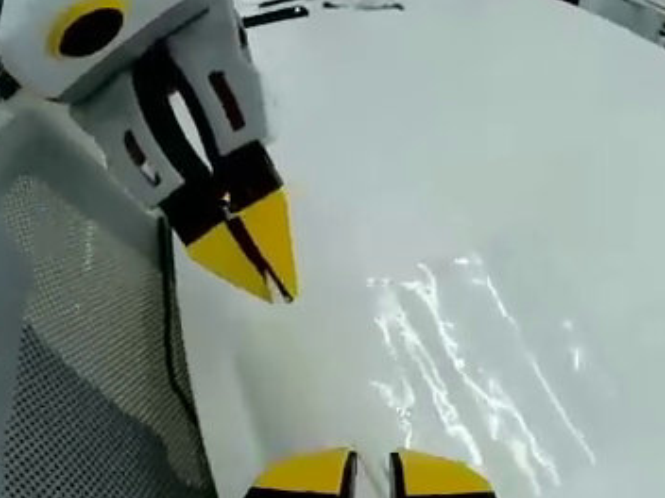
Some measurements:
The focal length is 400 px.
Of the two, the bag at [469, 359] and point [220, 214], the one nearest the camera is point [220, 214].
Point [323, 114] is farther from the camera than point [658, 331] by 219 mm.
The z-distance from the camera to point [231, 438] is 198 mm.
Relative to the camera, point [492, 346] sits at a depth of 222 mm.
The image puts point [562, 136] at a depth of 375 mm.
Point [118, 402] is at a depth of 197 mm.
